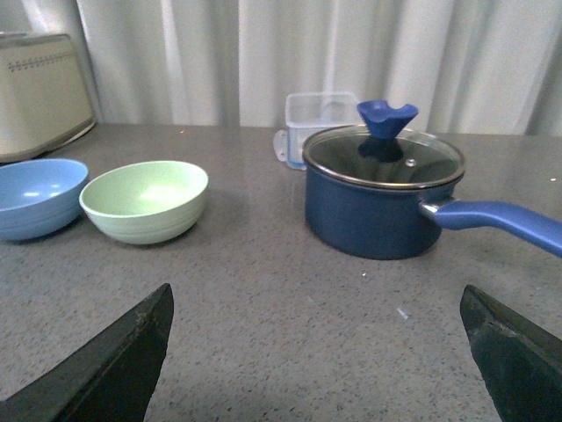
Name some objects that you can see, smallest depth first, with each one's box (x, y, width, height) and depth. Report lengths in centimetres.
light green bowl: [79, 161, 129, 83], 41.9 cm
blue bowl: [0, 158, 89, 83], 42.3 cm
beige toaster: [0, 33, 95, 130], 57.5 cm
clear plastic container: [274, 91, 89, 79], 67.3 cm

